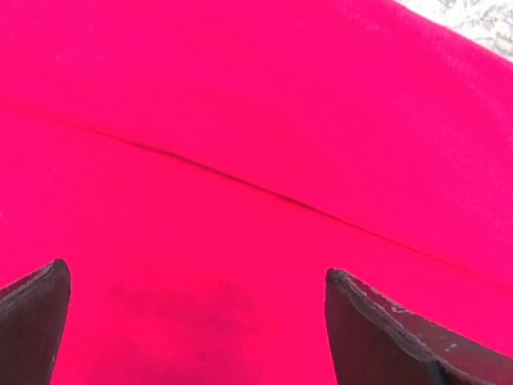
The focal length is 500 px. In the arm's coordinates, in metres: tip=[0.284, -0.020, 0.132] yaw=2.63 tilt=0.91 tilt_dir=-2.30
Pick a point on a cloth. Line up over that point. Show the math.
Cloth: at (184, 112)
Spot straight below the gripper: (143, 252)
Gap right in the image: about 0.019 m
Gap up in the image: about 0.074 m
Image right, in the arm's axes = (cos(yaw), sin(yaw)) = (cos(2.63), sin(2.63)) = (-0.872, 0.490)
Image up, in the arm's axes = (-sin(yaw), cos(yaw)) = (-0.490, -0.872)
Move = gap right * image right + gap up * image up = 0.019 * (-0.872, 0.490) + 0.074 * (-0.490, -0.872) = (-0.053, -0.055) m
New position = tip + move = (0.284, -0.020) + (-0.053, -0.055) = (0.231, -0.075) m
Distance to move = sqrt((-0.053)^2 + (-0.055)^2) = 0.076 m
Lined up to begin with (within 0.02 m)? 0.076 >= 0.02, so no
